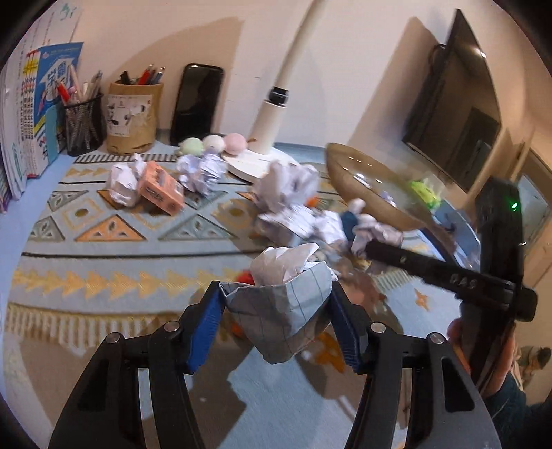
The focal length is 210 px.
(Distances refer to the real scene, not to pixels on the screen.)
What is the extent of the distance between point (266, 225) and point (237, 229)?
48mm

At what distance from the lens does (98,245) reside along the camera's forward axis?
0.512ft

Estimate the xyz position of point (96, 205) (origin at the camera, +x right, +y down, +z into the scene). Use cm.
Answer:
(-21.1, -3.0, 18.7)

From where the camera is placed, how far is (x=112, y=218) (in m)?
0.186

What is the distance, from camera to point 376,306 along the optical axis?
0.224 m

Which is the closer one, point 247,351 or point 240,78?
point 247,351

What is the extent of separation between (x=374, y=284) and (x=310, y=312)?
0.617 feet

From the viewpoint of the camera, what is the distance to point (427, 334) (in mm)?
211

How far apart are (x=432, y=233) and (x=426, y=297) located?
10.13 inches

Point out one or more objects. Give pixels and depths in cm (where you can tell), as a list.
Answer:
- pink carton (160, 188): 19.3 cm
- mat (104, 249): 15.7 cm
- black phone (197, 102): 31.3 cm
- dango plush (214, 143)

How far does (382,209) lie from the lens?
0.293 meters

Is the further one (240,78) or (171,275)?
(240,78)

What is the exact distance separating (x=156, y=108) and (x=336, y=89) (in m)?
0.386

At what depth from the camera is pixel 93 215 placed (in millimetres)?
176

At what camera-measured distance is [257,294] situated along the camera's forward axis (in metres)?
0.102

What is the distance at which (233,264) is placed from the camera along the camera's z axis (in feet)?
0.673

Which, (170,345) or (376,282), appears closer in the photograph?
(170,345)

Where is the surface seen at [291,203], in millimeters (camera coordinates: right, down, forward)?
(17, -26, 206)
